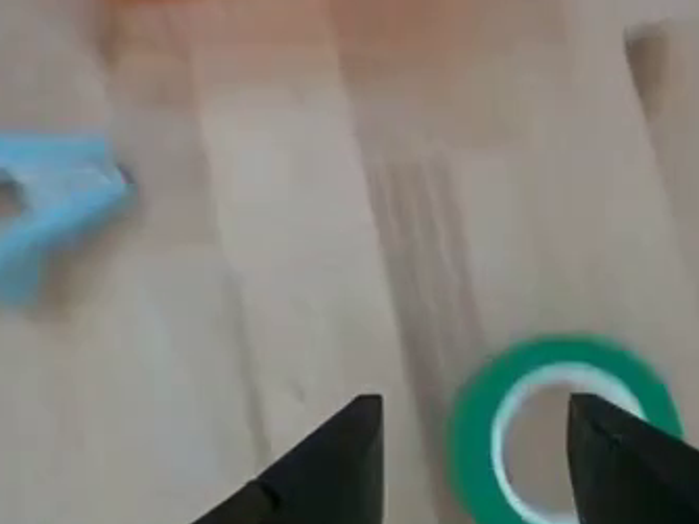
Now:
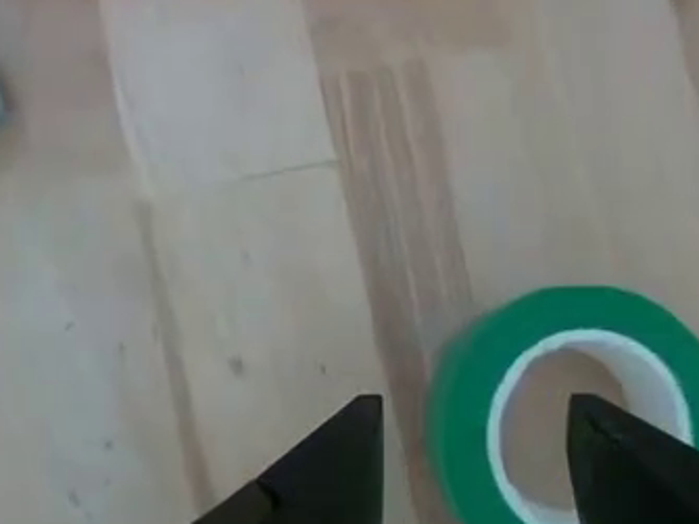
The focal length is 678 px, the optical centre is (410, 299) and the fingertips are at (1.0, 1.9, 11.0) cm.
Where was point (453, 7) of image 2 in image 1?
[470, 115]
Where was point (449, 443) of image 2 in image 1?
[463, 452]
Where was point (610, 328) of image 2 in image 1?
[590, 363]
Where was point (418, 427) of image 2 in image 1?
[440, 445]
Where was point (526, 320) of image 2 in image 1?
[527, 356]
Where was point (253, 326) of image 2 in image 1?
[311, 361]
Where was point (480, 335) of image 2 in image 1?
[490, 369]
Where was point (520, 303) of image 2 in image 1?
[522, 345]
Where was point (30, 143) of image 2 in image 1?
[149, 223]
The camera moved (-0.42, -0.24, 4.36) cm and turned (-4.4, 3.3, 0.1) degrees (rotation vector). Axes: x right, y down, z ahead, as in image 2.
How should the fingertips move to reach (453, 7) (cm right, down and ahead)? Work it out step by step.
Match in image 1: (470, 115)
Lens distortion: small
Corrected for the turn = (470, 115) rotated by (4.4, -3.3, -0.1) degrees = (431, 58)
Disparity in y = 58 - 7 = 51 px
Pixels from centre = 58 - 299 = -241 px
Depth = (focal length × move down - pixels from centre × move ahead) / disparity = (678 × (-0.24) - (-241) × 4.36) / 51 = (-162.72 - (-1050.76)) / 51 = 888.04 / 51 = 17.4 cm
Right of the camera = (x - centre x) × depth / focal length = (453 - 410) × 17.4 / 678 = 1.1 cm
Down from the camera = (y - centre y) × depth / focal length = (7 - 299) × 17.4 / 678 = -7.5 cm
Offset = (right, down, depth) - fingertips = (1.1, -7.5, 17.4) - (1.0, 1.9, 11.0) = (0.1, -9.4, 6.4) cm
Would closing now pinch that exact spot? no
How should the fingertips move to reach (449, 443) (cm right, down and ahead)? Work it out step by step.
Match in image 1: (463, 452)
Lens distortion: small
Corrected for the turn = (463, 452) rotated by (4.4, -3.3, -0.1) degrees = (424, 398)
Disparity in y = 398 - 443 = -45 px
Pixels from centre = 398 - 299 = 99 px
Depth = (focal length × move down - pixels from centre × move ahead) / disparity = (678 × (-0.24) - 99 × 4.36) / (-45) = (-162.72 - 431.64) / (-45) = -594.36 / (-45) = 13.2 cm
Right of the camera = (x - centre x) × depth / focal length = (449 - 410) × 13.2 / 678 = 0.8 cm
Down from the camera = (y - centre y) × depth / focal length = (443 - 299) × 13.2 / 678 = 2.8 cm
Offset = (right, down, depth) - fingertips = (0.8, 2.8, 13.2) - (1.0, 1.9, 11.0) = (-0.2, 0.9, 2.2) cm
Would closing now pinch that exact spot? no
